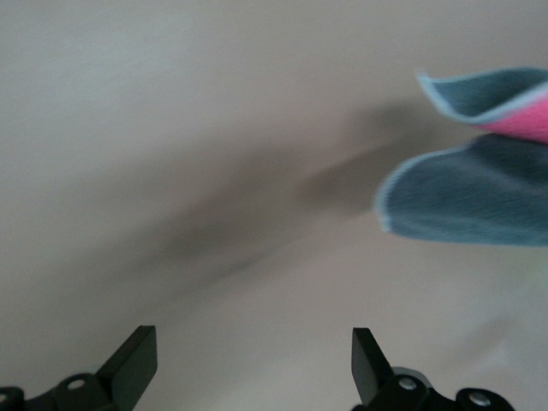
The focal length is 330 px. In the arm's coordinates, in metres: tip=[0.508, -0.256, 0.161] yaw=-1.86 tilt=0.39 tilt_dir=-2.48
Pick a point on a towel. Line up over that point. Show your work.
Towel: pixel (480, 192)
Going straight down, the gripper lands at: (210, 225)
Gap right in the image ≈ 0.202 m
Gap up in the image ≈ 0.038 m
Image right, in the arm's axes = (cos(yaw), sin(yaw)) = (cos(-1.86), sin(-1.86)) = (-0.285, -0.958)
Image up, in the arm's axes = (-sin(yaw), cos(yaw)) = (0.958, -0.285)
Move = gap right × image right + gap up × image up = 0.202 × (-0.285, -0.958) + 0.038 × (0.958, -0.285) = (-0.021, -0.204) m
Target = tip + move = (0.508, -0.256) + (-0.021, -0.204) = (0.487, -0.460) m
Distance to move = √((-0.021)² + (-0.204)²) = 0.205 m
Lined up before moving (within 0.02 m)? 0.205 ≥ 0.02, so no
